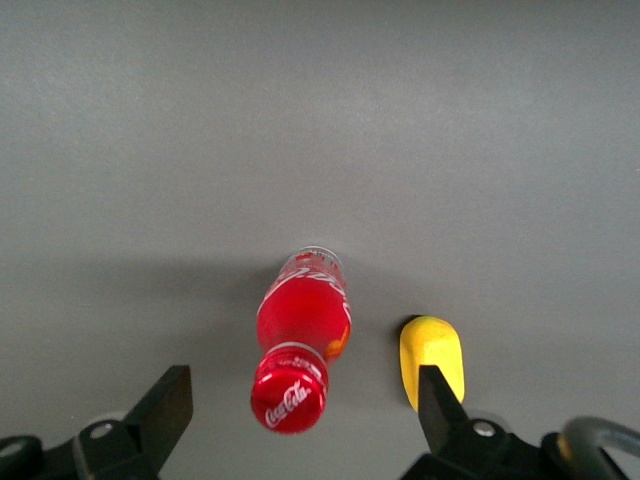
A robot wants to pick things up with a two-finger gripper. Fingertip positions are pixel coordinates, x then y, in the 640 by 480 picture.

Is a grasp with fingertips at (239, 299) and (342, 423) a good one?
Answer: Yes

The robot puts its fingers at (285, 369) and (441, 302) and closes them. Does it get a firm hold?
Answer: No

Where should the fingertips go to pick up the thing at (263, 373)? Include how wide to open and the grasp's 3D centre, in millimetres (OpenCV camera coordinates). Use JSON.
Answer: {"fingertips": [[237, 335], [356, 351]], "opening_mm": 48, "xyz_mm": [-11, 42, 156]}

